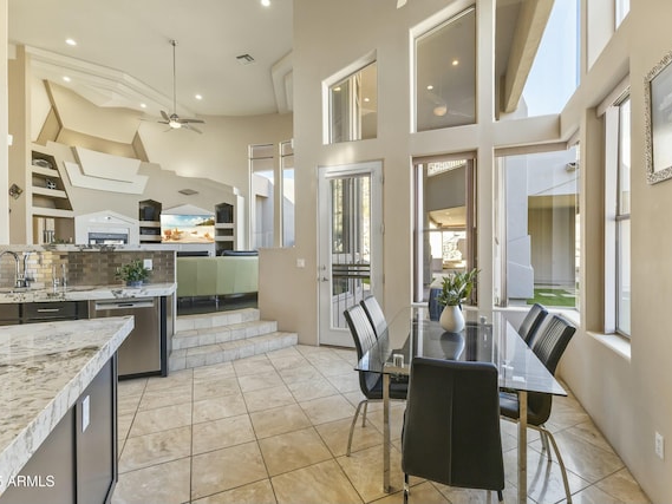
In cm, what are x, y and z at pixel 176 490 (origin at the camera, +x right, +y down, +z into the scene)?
(-88, 132, 192)

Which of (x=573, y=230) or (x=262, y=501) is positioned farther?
(x=573, y=230)

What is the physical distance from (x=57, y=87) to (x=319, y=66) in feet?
25.2

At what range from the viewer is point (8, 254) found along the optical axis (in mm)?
3449

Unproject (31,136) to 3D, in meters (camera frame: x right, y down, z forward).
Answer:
(-6.46, -2.46, 7.52)

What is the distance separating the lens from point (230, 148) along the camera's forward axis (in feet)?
33.7

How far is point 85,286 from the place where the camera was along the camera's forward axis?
364 centimetres

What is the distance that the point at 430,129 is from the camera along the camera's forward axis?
4.07 m

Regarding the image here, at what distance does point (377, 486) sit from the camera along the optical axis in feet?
6.22

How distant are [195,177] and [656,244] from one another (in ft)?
35.0

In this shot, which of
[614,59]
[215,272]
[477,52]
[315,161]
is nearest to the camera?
[614,59]

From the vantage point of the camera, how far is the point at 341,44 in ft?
14.7

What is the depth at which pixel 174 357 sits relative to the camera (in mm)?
3816

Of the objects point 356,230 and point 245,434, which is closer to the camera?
point 245,434

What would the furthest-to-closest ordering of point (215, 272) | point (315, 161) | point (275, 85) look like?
point (275, 85) > point (215, 272) > point (315, 161)

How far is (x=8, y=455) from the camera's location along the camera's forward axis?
67cm

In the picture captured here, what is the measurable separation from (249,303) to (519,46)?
5.24 metres

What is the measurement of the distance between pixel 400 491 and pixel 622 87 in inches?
117

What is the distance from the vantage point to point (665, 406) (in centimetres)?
161

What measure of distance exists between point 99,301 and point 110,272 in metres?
0.63

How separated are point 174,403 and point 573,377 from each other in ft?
11.6

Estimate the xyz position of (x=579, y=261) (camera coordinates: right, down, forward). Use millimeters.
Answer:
(2135, 83, 2917)

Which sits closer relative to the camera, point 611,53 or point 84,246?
point 611,53
